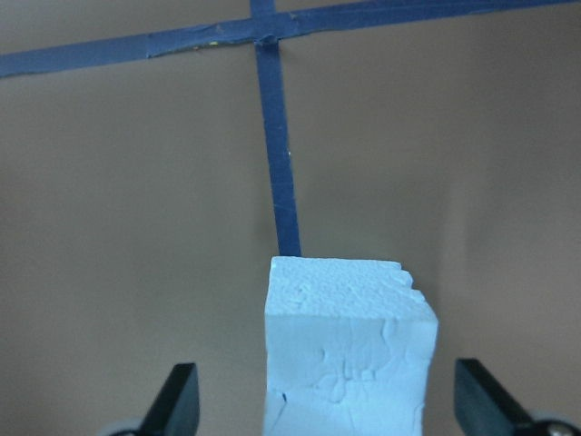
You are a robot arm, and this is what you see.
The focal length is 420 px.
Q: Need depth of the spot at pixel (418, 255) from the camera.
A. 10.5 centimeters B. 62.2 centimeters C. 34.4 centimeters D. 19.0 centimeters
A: D
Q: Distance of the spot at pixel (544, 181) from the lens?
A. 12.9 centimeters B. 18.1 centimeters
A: B
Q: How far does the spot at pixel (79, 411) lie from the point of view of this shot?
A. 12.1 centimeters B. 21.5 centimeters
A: B
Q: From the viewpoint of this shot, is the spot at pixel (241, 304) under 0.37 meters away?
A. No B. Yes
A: B
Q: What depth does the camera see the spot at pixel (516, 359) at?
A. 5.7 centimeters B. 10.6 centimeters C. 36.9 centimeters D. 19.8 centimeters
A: D
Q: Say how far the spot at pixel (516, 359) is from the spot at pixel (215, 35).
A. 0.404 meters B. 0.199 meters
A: B
